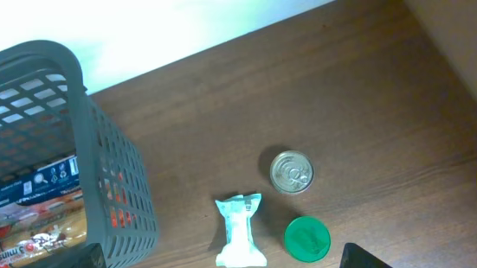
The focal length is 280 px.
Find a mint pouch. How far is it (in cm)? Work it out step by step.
Pixel: (240, 229)
Edge pixels: (238, 194), (241, 267)
Size in pixels = √((241 − 238)² + (267 − 194)²) = 73 px
Actual size ≈ 12.0 cm
Depth = focal length × actual size / size in pixels = 280 × 12.0 / 73 = 46.0 cm
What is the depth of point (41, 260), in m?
0.508
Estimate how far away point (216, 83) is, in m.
0.598
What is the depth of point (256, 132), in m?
0.552
